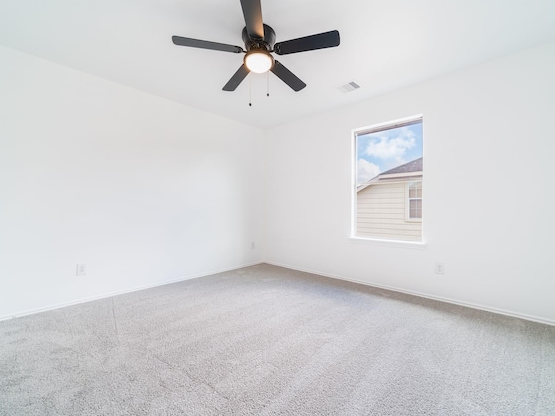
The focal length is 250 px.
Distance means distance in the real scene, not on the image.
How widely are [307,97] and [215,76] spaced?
4.01 ft

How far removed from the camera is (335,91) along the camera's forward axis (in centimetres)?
320

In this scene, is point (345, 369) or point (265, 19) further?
point (265, 19)

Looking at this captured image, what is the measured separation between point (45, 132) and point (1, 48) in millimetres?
781

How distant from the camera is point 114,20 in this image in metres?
2.09

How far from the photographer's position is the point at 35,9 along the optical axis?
6.62 ft

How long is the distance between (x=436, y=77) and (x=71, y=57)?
3.93 m

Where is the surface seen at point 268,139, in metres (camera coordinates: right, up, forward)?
(-0.16, 1.32, 4.82)

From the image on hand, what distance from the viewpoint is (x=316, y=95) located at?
3316 mm

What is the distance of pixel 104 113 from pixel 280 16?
2.38 m

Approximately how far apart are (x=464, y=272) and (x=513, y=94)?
1.85m

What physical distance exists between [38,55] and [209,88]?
1.65 m

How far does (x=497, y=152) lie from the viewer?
2436mm

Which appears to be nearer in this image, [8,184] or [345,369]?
[345,369]

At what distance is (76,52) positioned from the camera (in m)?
2.53

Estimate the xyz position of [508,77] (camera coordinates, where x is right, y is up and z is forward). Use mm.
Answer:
(2289, 1288, 2383)

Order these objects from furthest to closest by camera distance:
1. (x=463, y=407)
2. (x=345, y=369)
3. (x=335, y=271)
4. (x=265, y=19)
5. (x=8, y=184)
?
1. (x=335, y=271)
2. (x=8, y=184)
3. (x=265, y=19)
4. (x=345, y=369)
5. (x=463, y=407)

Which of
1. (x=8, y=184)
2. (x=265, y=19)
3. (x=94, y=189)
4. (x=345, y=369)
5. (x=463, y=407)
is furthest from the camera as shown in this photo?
(x=94, y=189)

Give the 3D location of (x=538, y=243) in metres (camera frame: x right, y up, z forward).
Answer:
(2.44, -0.33, 2.23)

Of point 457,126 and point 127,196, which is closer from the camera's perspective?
point 457,126

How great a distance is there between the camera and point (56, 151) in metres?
2.75

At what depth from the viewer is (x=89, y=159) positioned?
2.95 meters

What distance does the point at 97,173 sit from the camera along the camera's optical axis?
9.85ft
